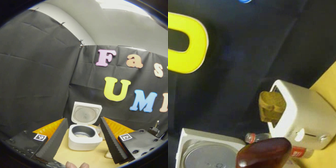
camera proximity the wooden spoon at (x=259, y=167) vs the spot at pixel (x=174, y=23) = The wooden spoon at (x=259, y=167).
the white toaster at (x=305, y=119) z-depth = 13.5 in.
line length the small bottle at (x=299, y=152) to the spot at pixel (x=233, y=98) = 15.6 in.
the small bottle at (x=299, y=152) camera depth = 16.4 in.
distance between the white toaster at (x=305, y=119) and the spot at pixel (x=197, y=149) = 12.5 in.
